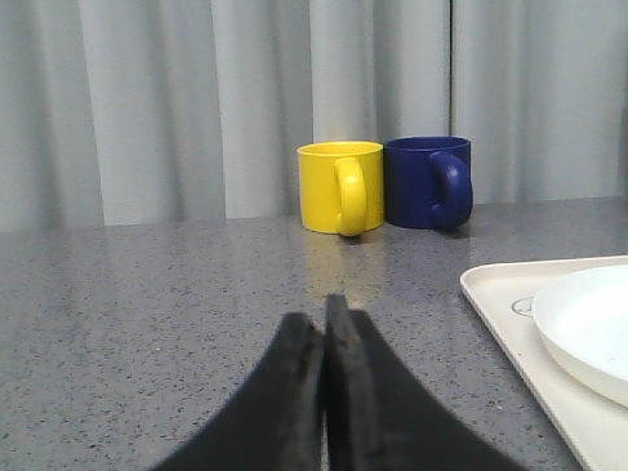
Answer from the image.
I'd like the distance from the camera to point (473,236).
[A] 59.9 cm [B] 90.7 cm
A
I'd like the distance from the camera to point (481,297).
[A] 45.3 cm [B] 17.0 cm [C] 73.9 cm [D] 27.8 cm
A
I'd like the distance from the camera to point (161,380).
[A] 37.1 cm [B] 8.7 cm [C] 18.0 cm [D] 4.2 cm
A
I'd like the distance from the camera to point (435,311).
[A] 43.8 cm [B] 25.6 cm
A
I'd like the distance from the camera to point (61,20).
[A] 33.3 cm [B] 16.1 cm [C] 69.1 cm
C
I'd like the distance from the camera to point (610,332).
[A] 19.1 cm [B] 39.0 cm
B
